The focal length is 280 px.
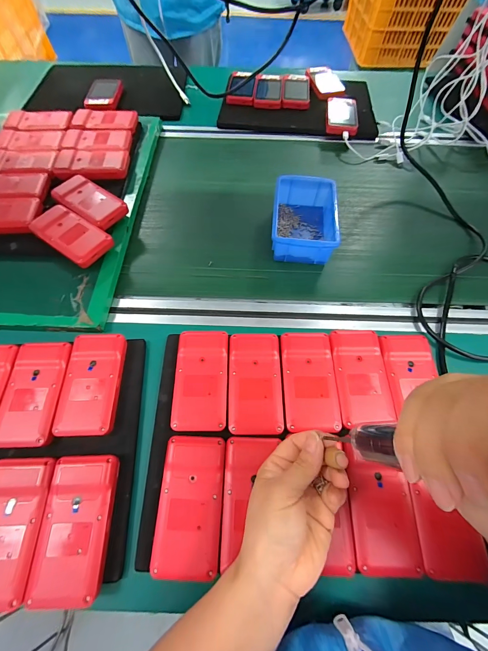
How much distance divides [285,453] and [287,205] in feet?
1.376

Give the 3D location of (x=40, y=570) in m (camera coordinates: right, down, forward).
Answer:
(-0.186, 0.224, 0.255)

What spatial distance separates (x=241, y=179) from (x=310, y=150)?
0.166 meters

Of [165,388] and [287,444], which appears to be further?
[165,388]

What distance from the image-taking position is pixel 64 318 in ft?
1.229

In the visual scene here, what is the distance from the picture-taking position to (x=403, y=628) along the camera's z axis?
9.16 inches

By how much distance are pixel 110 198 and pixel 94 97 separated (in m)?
0.370

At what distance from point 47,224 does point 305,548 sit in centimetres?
51.6

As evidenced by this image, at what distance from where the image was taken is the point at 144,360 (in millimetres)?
368

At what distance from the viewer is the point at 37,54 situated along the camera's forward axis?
1212 millimetres

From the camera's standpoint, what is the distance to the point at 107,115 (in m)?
0.562

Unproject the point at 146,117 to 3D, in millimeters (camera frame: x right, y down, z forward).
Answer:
(-210, -451, 604)

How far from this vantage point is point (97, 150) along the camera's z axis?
1.658ft

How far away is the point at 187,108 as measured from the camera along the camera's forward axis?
674mm

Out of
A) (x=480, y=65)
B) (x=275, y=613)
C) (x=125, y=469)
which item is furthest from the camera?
(x=480, y=65)

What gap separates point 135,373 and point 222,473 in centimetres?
16.3

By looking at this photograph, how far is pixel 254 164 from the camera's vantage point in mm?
602

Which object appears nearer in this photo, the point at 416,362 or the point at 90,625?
the point at 416,362

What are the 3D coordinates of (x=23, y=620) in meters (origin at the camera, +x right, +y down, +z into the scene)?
(-0.703, 0.943, 0.890)

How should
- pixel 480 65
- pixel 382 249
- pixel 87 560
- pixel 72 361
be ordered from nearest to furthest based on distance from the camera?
pixel 87 560, pixel 72 361, pixel 382 249, pixel 480 65

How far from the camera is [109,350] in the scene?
346mm

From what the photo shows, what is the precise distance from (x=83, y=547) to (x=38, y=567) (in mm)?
41

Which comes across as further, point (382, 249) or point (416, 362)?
point (382, 249)
